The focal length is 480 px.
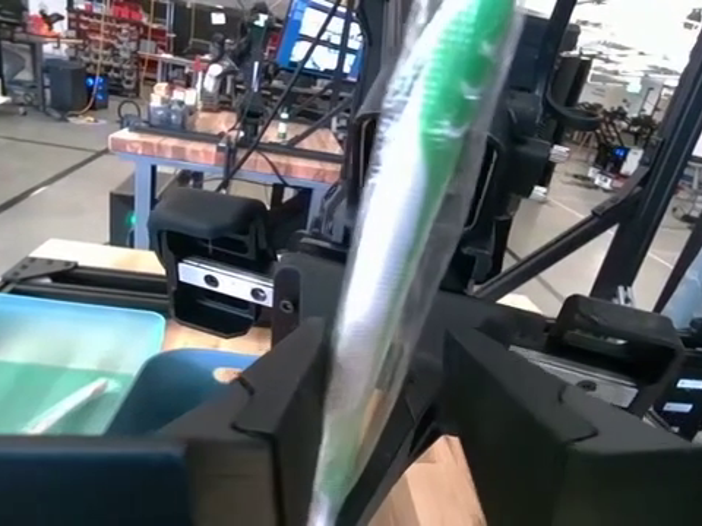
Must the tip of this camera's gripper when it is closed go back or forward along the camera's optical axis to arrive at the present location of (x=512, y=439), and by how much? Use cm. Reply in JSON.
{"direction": "back", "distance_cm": 3.7}

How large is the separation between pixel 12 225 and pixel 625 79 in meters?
5.24

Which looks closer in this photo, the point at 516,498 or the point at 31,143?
the point at 516,498

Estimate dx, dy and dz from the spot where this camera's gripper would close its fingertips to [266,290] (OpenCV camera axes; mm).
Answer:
(-41, -10, 72)

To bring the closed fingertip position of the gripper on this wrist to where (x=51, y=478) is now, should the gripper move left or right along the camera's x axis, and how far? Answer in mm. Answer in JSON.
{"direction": "left", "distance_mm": 30}

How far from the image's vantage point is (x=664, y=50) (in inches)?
173.58

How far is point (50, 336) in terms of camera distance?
1.436 feet

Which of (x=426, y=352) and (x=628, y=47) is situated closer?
(x=426, y=352)

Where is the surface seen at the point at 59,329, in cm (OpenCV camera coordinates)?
(-27.4, 6.2, 43.6)

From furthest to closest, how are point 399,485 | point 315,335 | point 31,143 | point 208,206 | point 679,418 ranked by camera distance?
point 31,143 → point 679,418 → point 399,485 → point 208,206 → point 315,335

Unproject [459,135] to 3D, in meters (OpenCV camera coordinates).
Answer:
(0.016, -0.019, 0.071)

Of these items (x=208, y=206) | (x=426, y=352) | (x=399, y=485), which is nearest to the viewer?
(x=426, y=352)

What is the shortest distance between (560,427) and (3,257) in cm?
292.4

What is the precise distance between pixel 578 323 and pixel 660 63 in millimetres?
5477

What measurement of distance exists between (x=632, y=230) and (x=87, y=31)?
5.92 metres

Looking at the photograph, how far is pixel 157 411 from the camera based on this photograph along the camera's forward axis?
1.212 ft

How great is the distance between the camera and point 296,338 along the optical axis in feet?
0.30

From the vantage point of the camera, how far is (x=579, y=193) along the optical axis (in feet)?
17.83

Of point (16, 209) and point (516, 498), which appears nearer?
point (516, 498)

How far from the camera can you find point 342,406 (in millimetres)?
93

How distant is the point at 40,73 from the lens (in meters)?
4.97

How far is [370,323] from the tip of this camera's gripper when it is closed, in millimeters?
27

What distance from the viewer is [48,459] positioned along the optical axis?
0.03 meters

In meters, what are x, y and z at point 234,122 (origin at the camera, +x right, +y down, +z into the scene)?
(-0.457, -0.553, 1.853)

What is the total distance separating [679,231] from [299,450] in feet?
18.42

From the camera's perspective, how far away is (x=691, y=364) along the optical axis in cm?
68.6

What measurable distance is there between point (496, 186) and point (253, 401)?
0.12 meters
